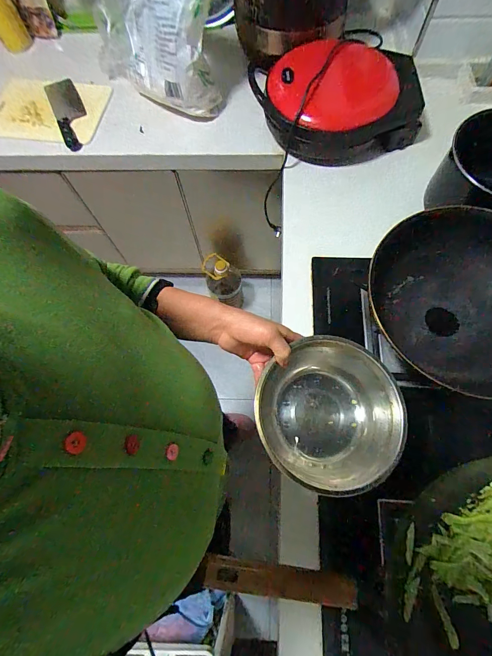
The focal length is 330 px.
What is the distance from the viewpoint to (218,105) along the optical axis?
859mm

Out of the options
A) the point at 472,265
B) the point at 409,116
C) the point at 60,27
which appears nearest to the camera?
the point at 472,265

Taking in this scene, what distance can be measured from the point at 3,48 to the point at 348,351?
4.501 ft

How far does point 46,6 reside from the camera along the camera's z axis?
3.130 ft

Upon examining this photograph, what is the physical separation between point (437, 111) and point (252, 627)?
161.1 centimetres

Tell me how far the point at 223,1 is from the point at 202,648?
1.658 m

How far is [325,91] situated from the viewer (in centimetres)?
73.0

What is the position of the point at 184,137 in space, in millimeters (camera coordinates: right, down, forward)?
(-165, -514, 881)

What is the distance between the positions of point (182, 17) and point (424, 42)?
0.609 m

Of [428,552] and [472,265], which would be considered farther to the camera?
[472,265]

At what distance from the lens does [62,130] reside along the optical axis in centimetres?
86.2

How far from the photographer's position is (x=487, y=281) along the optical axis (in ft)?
1.843

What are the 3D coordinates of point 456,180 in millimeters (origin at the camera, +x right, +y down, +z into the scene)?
(428, -299, 663)

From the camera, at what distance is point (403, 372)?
624mm

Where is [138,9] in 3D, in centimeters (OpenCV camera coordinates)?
(-24.9, -73.9, 75.7)

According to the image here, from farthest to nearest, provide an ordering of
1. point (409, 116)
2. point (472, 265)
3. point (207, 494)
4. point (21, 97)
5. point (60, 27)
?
1. point (60, 27)
2. point (21, 97)
3. point (409, 116)
4. point (472, 265)
5. point (207, 494)

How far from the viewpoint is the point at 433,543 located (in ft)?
1.508

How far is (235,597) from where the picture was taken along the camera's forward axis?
110.4 cm

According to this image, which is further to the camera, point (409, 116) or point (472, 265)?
point (409, 116)

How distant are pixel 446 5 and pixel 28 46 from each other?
1.189m

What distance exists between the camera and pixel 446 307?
58.9 cm

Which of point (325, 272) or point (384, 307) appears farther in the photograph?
point (325, 272)

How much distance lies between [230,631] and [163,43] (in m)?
1.660
